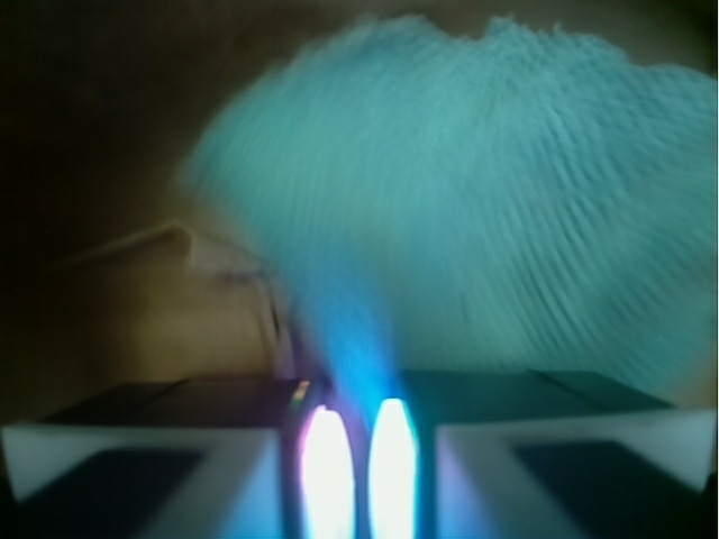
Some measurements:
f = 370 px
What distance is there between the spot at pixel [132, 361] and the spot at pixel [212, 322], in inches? 0.8 in
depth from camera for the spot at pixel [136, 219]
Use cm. 7.7 cm
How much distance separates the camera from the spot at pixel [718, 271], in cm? 7.6 cm
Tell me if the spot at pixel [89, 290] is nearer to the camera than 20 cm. yes
